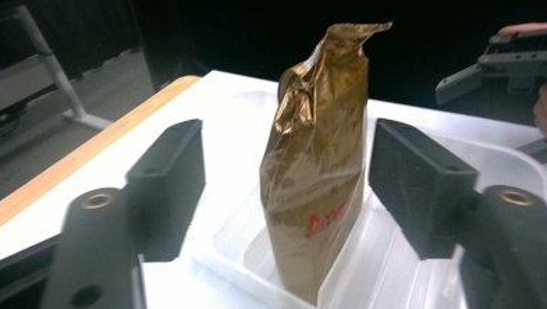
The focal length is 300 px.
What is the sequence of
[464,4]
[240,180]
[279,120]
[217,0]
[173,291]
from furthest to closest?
1. [217,0]
2. [464,4]
3. [240,180]
4. [173,291]
5. [279,120]

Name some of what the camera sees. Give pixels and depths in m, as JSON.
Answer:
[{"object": "bag", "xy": [318, 171], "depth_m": 0.135}]

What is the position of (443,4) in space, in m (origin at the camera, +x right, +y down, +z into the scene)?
(0.412, -0.363, 0.729)

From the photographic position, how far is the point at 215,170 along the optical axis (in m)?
0.34

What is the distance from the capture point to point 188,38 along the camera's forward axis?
1.39 meters

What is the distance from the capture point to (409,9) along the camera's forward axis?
2.552 ft

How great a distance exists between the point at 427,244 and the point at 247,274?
0.14 metres

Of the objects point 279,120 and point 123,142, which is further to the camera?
point 123,142

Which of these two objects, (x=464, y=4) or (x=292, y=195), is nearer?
(x=292, y=195)

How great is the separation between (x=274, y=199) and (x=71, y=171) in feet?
1.15

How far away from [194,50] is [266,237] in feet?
4.48

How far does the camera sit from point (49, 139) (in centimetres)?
154.0

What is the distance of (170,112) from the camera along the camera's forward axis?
17.30 inches

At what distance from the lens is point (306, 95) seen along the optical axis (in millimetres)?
129

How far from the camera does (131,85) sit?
194.3 centimetres

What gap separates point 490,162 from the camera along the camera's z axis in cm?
21.9

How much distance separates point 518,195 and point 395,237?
203 millimetres

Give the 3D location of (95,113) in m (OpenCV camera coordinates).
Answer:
(-1.025, -0.236, 1.710)
